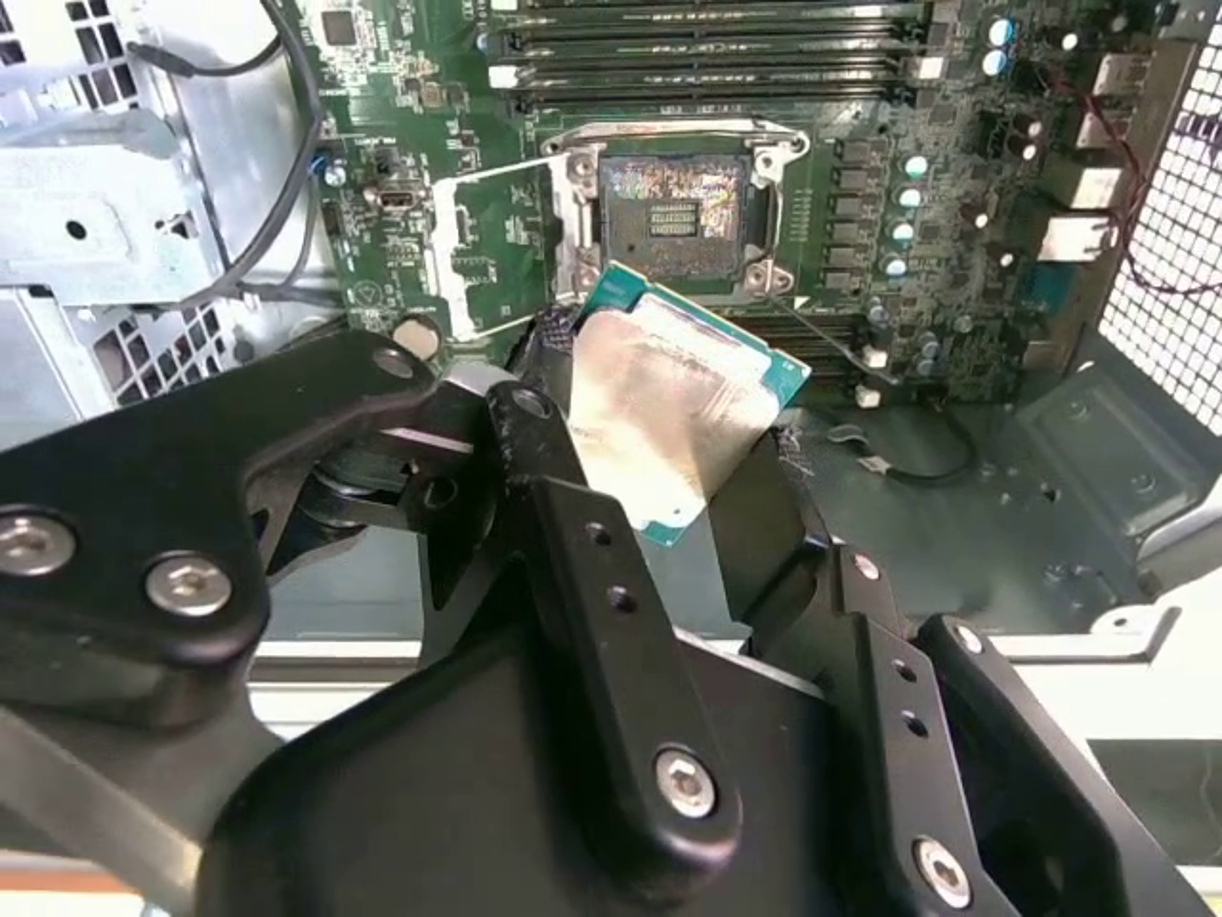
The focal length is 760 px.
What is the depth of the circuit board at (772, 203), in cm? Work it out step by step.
Actual size: about 29.9 cm
Opposite edges: (325, 203), (1112, 203)
Apparent size = 1112 - 325 = 787 px
Depth = focal length * actual size / apparent size = 760 * 29.9 / 787 = 28.9 cm
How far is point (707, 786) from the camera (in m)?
0.063
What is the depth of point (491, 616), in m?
0.092
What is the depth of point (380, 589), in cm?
27.1
